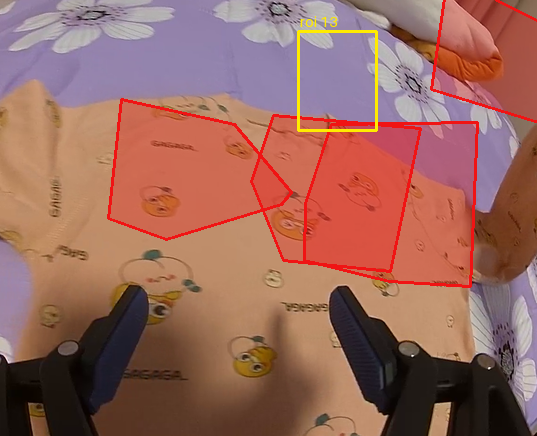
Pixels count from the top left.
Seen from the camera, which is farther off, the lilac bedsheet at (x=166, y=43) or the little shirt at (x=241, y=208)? the lilac bedsheet
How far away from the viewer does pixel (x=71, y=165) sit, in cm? about 16.3cm
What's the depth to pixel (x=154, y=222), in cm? about 16.9cm
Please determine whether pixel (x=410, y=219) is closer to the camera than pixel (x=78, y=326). no
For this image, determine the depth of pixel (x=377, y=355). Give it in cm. about 7.4cm
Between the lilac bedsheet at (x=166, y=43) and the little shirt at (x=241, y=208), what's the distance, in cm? about 25.7cm
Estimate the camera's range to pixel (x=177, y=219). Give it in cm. about 17.6cm
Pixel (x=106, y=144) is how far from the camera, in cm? about 18.5cm
